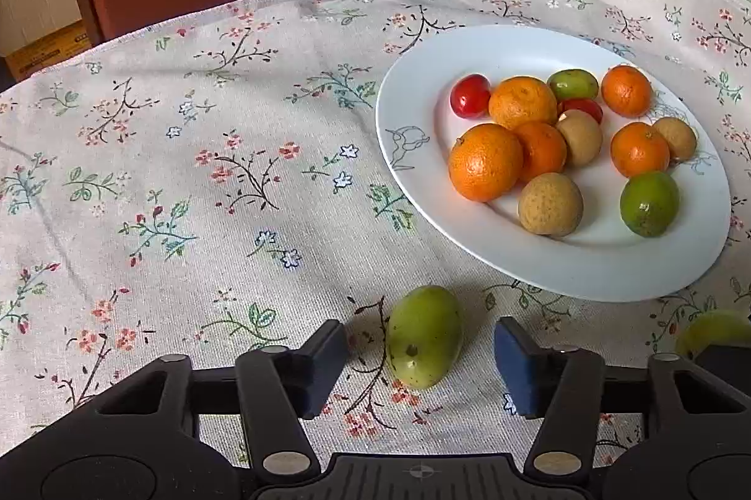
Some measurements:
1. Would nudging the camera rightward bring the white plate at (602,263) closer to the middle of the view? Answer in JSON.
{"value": "yes"}
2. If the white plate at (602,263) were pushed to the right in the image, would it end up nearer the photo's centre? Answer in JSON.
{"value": "no"}
